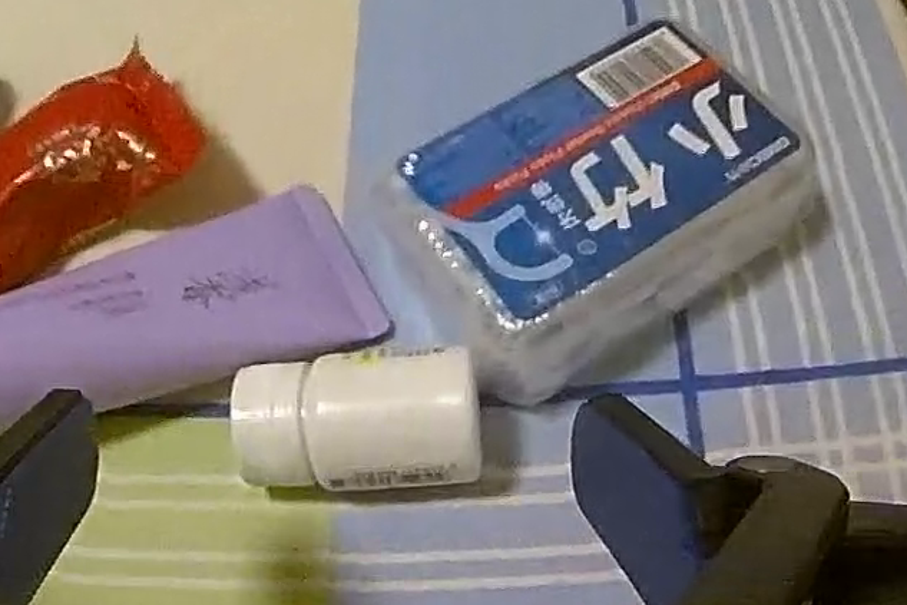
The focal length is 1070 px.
The white bottle at 338,420 is roughly 2.8 cm across.
As the crow flies, the lilac tube at 267,278 to the red candy wrapper at 85,155 is 5.3 cm.
The distance from the camera to the red candy wrapper is 24.8 cm.
In the real world, the longest dimension of the white bottle at 338,420 is about 4.8 cm.
